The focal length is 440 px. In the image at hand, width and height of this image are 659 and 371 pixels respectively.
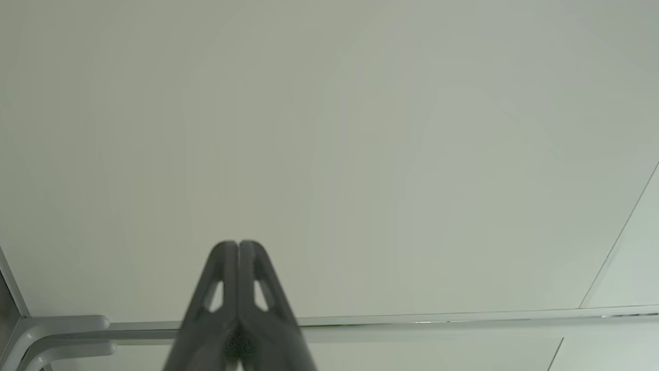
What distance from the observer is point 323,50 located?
0.65 meters

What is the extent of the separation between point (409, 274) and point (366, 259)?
0.321 ft

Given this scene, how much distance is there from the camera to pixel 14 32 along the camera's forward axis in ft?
1.82

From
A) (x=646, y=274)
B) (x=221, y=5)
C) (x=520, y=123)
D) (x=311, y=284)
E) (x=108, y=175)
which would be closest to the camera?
(x=221, y=5)

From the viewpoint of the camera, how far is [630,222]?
0.90 m

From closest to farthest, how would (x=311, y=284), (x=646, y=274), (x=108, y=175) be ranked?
(x=108, y=175) < (x=311, y=284) < (x=646, y=274)

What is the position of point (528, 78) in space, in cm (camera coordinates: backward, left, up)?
(-72.8, -29.5, 15.8)

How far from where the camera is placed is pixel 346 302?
2.961 ft

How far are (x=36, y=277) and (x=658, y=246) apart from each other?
3.999 ft

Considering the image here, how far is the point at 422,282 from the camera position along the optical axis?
2.964ft

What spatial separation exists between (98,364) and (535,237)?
0.96m

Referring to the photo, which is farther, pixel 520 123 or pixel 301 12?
pixel 520 123

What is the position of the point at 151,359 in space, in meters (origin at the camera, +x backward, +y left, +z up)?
(-0.906, 0.399, -0.396)

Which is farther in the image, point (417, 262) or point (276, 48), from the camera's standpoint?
point (417, 262)

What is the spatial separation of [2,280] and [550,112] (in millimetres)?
1096

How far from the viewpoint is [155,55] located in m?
0.61

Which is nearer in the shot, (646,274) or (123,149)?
(123,149)

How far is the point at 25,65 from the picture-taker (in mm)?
577

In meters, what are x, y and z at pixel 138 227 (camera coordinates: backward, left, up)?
(-0.737, 0.342, -0.074)

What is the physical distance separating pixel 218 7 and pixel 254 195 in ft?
0.99

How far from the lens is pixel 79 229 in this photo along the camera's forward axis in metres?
0.72

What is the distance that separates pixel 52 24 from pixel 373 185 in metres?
0.55

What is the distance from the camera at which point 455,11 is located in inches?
26.08
